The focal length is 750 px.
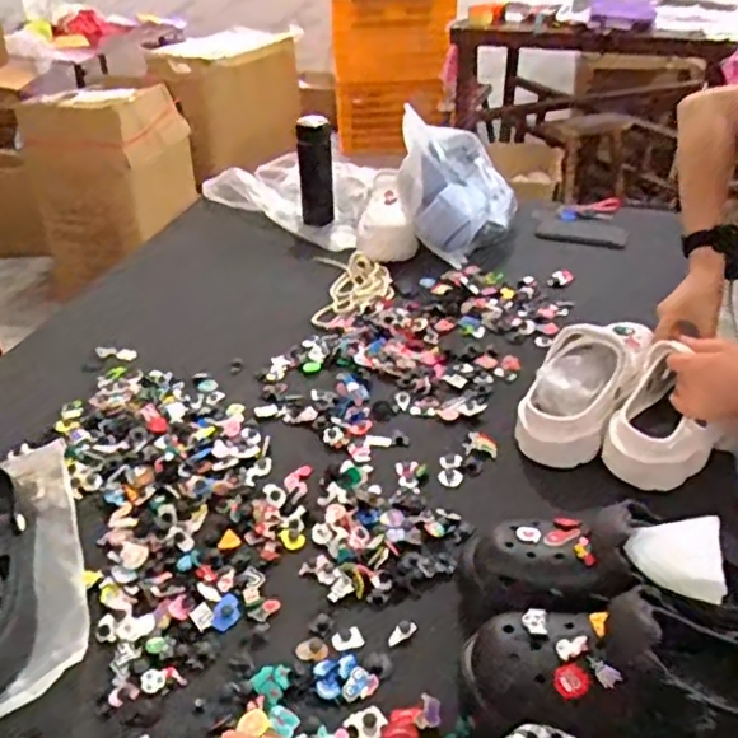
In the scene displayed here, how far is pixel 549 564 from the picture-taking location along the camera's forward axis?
25.73 inches

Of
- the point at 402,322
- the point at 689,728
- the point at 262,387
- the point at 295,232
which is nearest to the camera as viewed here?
the point at 689,728

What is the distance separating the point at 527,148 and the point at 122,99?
1.448 m

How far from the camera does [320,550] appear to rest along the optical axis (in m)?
0.761

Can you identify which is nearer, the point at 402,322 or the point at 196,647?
the point at 196,647

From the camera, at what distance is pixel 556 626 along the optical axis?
0.593 meters

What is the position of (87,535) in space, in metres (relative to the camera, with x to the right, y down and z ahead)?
(-0.292, 0.172, 0.777)

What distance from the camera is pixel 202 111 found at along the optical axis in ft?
8.736

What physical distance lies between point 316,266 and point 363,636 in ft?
2.425

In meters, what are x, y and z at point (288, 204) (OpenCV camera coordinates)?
(-0.157, -0.319, 1.454)

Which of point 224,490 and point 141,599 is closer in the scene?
point 141,599

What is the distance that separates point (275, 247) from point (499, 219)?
0.397 meters

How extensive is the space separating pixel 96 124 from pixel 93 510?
179.7 centimetres

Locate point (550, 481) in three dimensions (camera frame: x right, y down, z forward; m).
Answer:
(0.208, 0.129, 0.861)

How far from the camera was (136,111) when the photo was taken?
2354 millimetres

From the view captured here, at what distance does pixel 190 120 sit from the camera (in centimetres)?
264.8

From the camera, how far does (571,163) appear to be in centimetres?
275.2

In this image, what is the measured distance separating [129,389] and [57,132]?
1.672m

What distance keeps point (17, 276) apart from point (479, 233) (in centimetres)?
196.2

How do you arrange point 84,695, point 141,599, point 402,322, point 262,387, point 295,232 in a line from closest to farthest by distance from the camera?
point 84,695 < point 141,599 < point 262,387 < point 402,322 < point 295,232

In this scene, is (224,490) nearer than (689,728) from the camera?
No

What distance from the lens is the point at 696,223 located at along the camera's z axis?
3.113ft

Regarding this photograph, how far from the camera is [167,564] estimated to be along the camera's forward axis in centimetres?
74.1
